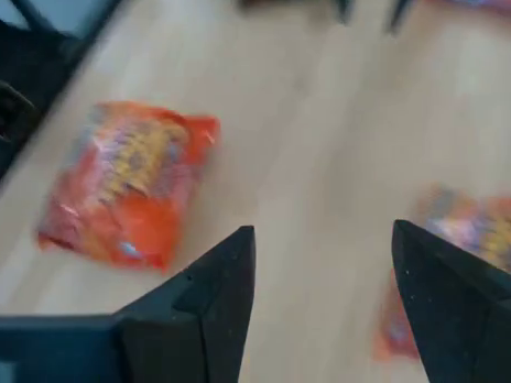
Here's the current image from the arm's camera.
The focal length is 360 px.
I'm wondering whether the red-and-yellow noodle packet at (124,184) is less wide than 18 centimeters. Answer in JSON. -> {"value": true}
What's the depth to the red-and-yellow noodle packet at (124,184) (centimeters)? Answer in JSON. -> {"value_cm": 27.3}
